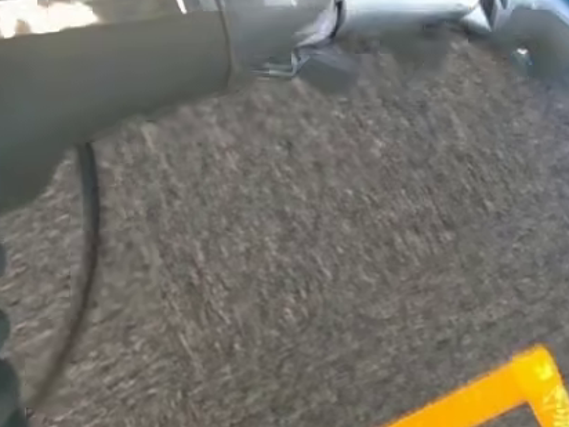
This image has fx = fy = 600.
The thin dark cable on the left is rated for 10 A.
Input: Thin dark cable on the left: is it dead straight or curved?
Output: Curved
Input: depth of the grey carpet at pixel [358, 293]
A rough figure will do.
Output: around 225 mm
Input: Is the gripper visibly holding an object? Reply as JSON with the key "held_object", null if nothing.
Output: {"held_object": null}
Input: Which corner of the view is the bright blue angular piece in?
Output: Bottom right, but it's orange-yellow, not blue
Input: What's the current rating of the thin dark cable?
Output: 10 A
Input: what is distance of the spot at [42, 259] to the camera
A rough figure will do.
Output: around 252 mm
